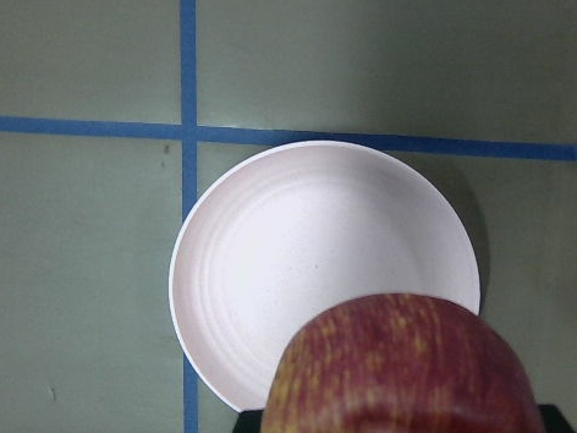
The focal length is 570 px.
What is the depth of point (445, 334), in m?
0.13
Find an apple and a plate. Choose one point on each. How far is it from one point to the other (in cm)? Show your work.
Apple: at (401, 416), depth ≈ 11.5 cm
Plate: at (312, 226), depth ≈ 37.9 cm
Offset across the image ≈ 5.4 cm
Depth offset = 37.9 - 11.5 = 26.4 cm
Total distance = √(offset across the image² + depth offset²) = √(5.4² + 26.4²) = 26.9 cm
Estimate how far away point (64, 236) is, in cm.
39.2
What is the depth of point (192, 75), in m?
0.36
